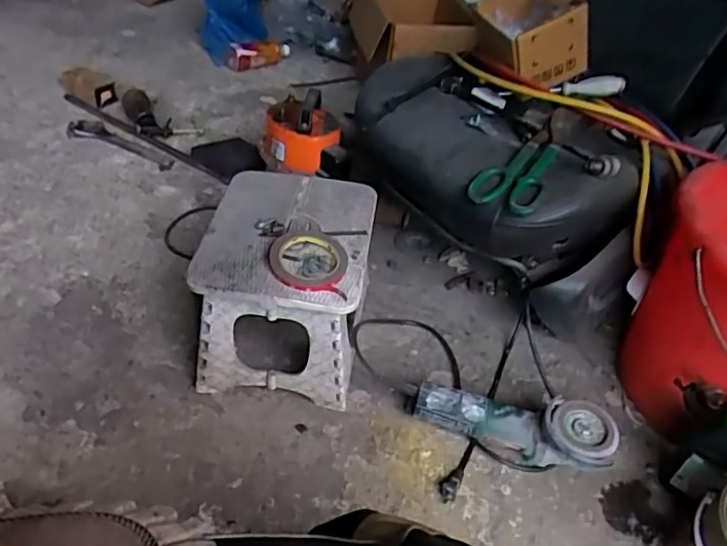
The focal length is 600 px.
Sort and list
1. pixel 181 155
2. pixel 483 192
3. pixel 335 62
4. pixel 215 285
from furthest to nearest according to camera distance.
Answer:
pixel 335 62
pixel 181 155
pixel 483 192
pixel 215 285

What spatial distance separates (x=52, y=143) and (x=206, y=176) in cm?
42.6

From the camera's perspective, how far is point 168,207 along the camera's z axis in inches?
52.63

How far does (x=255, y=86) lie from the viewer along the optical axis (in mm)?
1827

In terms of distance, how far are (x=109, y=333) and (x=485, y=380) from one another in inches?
25.60

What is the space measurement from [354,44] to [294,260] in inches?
46.44

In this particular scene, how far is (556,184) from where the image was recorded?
2.823 ft

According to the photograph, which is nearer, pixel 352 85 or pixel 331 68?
pixel 352 85

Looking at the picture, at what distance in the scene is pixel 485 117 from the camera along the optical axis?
106.5 centimetres

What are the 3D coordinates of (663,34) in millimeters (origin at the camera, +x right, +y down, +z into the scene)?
(466, -370, 933)

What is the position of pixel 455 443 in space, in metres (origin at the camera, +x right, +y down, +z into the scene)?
(0.139, 0.259, 0.912)

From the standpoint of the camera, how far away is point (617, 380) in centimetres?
101.5

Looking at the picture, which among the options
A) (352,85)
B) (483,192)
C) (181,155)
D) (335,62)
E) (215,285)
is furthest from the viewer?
(335,62)

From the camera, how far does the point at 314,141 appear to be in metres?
1.210

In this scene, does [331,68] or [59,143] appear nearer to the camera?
[59,143]

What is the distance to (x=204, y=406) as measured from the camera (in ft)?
3.054

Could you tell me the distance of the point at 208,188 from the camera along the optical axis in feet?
4.593

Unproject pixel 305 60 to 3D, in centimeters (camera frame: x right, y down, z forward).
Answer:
(-20.1, -74.0, 208.7)

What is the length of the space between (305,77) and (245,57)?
21.8cm

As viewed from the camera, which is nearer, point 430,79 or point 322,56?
point 430,79

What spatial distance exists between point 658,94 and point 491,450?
64.5 centimetres

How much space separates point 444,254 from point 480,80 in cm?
34.2

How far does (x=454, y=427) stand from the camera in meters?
0.893
